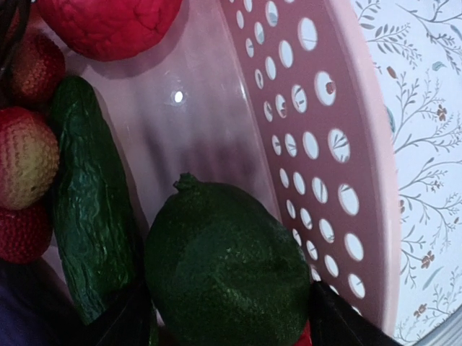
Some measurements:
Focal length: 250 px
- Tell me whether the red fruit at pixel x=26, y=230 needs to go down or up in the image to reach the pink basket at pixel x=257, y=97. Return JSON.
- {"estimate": "up"}
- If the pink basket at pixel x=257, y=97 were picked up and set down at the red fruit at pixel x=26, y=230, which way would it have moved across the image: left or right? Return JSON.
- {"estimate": "left"}
